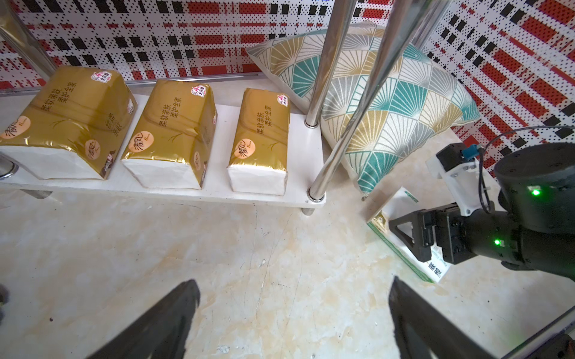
the teal-and-gold fan-patterned pillow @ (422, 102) distance to camera ... 38 centimeters
hand-cam up/down offset from the gripper axis to the chrome leg @ (398, 30) ... 11 centimeters up
hand lateral shift for the teal-and-gold fan-patterned pillow ... 25 centimeters right
the teal-and-gold fan-patterned pillow height off gripper centerline, wrist view ... 3 centimeters up
